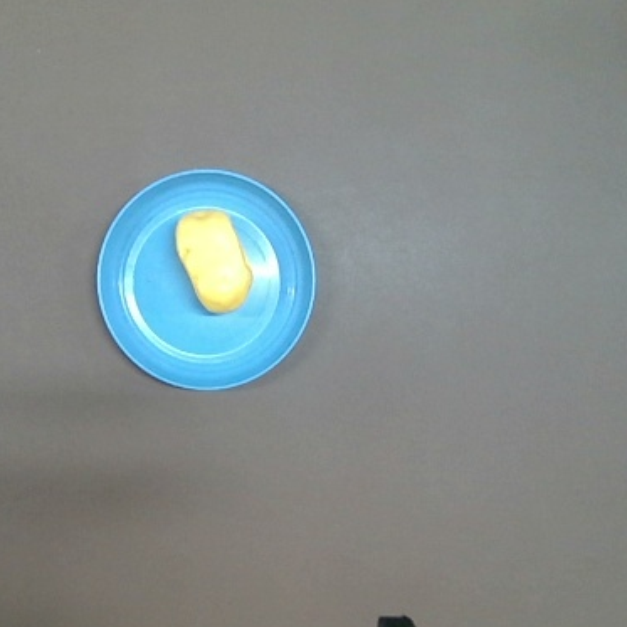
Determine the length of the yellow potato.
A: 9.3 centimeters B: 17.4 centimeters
A
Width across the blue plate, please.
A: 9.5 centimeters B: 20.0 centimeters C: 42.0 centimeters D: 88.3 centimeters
B
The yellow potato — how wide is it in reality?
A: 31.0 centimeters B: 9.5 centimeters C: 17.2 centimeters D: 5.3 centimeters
D
